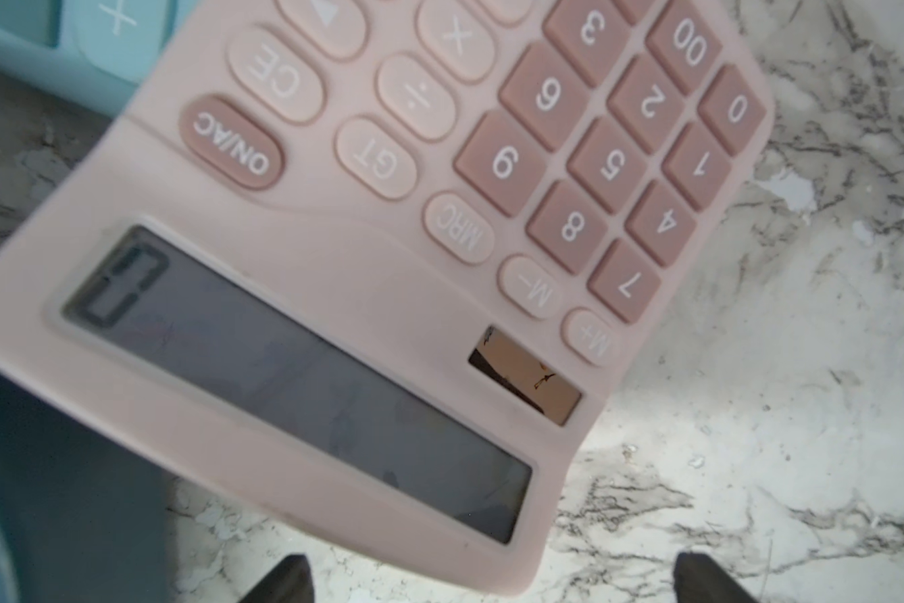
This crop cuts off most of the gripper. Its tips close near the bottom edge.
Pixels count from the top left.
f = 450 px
Input: Gripper needs to face the light blue calculator at (63, 4). What's the shift across and up/down in cm?
Output: left 8.5cm, then up 10.1cm
Input: The pink calculator at (347, 274): left or right of the hand?
Output: left
Input: Where along the depth axis is the pink calculator at (347, 274), counting from the camera in cm?
Output: 8.4cm
Input: gripper pushed 2cm where it points... still short of the light blue calculator at (63, 4)? Reply YES or NO.
Output: YES
Input: Using the camera on the wrist, should the hand be nudged up or down to point right at the pink calculator at (347, 274)?
Output: up
